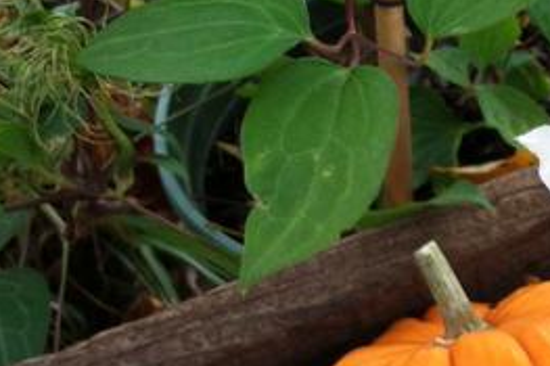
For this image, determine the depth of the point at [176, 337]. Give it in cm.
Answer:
approx. 55.7 centimeters
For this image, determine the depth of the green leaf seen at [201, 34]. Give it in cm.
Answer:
approx. 50.2 centimeters
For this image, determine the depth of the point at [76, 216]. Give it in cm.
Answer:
approx. 61.3 centimeters
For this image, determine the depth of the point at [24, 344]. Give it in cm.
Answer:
approx. 57.9 centimeters
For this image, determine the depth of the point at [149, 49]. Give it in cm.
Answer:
approx. 49.6 centimeters
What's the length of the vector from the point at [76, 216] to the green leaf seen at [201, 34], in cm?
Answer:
approx. 13.0 centimeters
